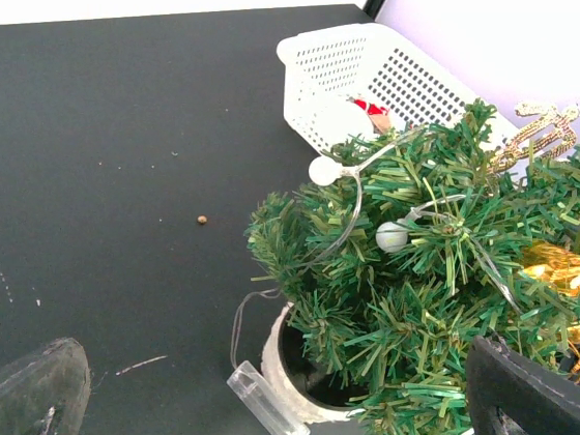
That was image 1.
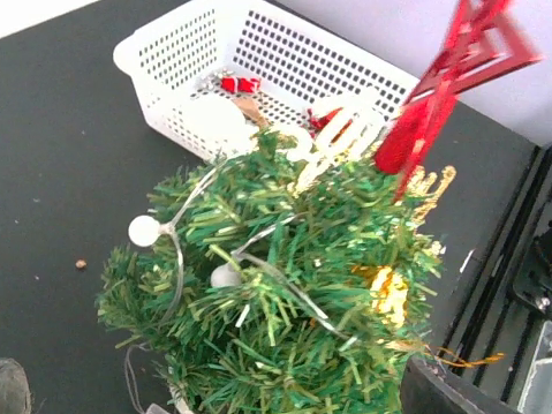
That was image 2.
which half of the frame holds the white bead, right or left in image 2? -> left
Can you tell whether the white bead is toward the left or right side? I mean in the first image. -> right
